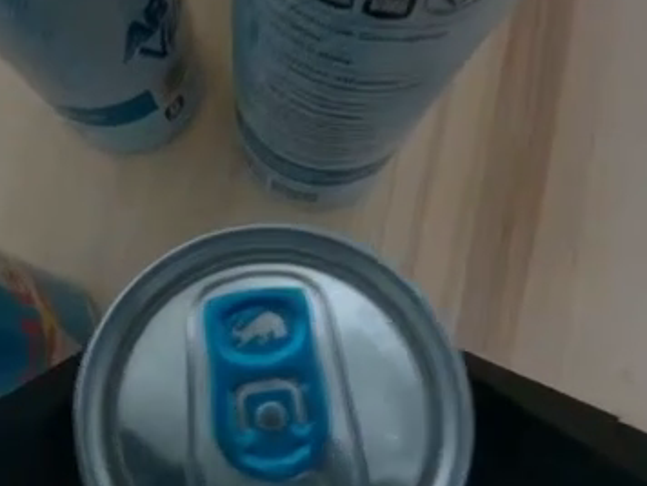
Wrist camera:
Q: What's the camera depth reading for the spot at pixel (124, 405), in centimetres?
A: Approximately 7.3 cm.
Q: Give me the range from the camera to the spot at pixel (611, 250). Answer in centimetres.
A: Around 27.6 cm.
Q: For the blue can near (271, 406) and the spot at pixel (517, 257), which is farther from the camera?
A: It would be the spot at pixel (517, 257).
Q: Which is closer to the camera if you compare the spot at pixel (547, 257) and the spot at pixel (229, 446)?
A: That would be the spot at pixel (229, 446).
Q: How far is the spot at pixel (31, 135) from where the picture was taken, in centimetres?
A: The depth is 21.0 cm.
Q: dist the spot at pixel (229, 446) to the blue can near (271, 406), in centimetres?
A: Roughly 0.7 cm.
